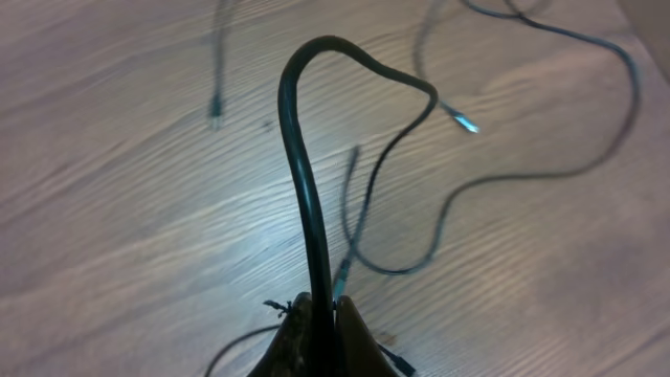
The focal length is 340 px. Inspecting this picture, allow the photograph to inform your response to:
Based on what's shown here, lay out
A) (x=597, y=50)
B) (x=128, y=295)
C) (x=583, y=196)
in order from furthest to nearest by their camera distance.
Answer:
(x=597, y=50), (x=583, y=196), (x=128, y=295)

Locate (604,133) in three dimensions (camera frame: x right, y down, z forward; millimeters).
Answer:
(363, -71, 449)

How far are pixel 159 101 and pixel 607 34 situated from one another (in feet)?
2.011

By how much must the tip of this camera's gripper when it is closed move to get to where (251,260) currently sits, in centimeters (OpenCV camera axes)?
(-9.4, 5.2, 30.5)

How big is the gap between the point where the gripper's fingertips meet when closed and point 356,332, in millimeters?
27

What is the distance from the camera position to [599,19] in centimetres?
47.4

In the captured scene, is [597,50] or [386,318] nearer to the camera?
[386,318]

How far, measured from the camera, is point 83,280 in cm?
38.6

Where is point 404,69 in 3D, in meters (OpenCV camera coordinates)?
(0.095, -0.154, 0.447)

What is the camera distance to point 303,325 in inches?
2.81

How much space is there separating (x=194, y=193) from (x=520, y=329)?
42.5 centimetres

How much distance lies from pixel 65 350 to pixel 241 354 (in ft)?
0.634

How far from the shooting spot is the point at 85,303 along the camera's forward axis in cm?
38.2

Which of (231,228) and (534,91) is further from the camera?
(534,91)

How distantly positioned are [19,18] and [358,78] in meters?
0.437

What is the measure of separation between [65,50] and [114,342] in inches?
14.28

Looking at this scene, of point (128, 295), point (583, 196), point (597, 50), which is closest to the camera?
point (128, 295)

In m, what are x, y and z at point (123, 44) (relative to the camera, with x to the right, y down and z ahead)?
(-0.268, -0.182, 0.431)

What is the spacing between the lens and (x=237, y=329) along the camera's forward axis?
38.7 centimetres

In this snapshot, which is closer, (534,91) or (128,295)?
(128,295)

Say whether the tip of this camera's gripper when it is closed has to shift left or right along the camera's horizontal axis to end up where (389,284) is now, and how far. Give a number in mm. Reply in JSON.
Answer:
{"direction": "right", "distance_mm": 69}

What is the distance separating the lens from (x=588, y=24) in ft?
1.550

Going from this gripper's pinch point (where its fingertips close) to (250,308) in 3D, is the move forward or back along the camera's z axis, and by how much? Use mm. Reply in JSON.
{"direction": "forward", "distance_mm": 296}

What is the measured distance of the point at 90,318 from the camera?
0.380m

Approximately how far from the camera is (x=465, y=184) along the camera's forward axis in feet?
1.401

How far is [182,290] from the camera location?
1.279 feet

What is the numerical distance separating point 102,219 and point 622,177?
2.146 feet
